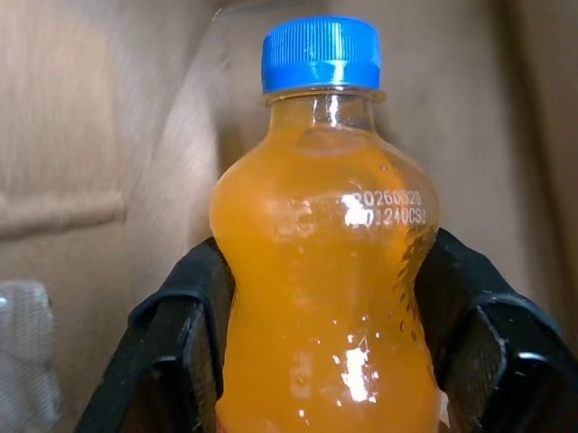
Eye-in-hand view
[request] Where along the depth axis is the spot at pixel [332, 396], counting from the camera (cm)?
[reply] I'd say 8.1 cm.
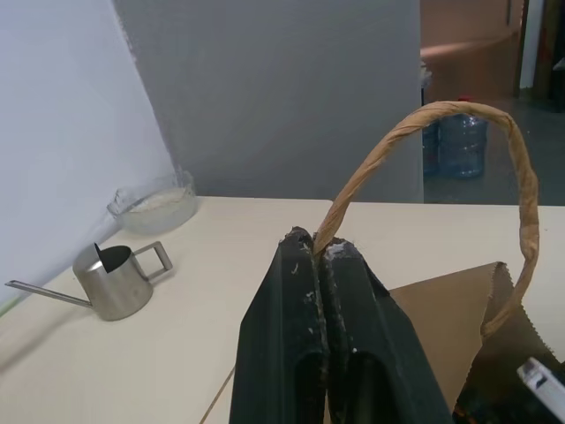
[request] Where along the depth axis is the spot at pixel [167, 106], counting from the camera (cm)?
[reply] I'd say 76.6 cm.
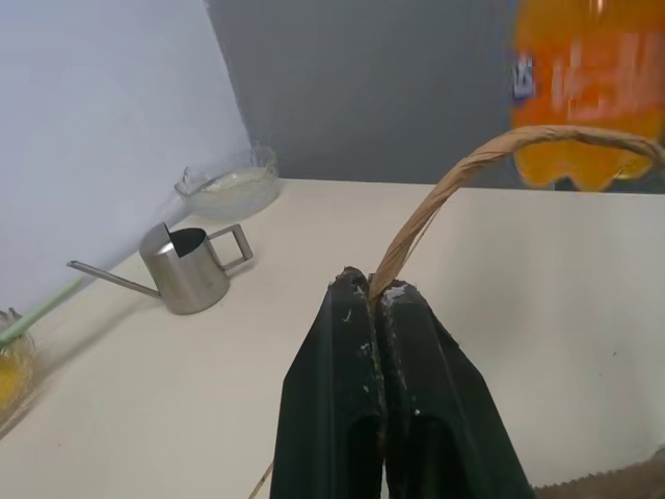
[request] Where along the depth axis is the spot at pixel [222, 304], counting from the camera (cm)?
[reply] I'd say 45.1 cm.
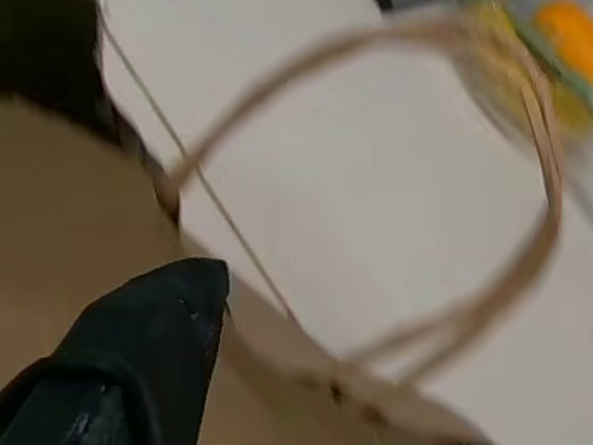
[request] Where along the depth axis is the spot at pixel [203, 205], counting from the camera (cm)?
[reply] I'd say 34.8 cm.
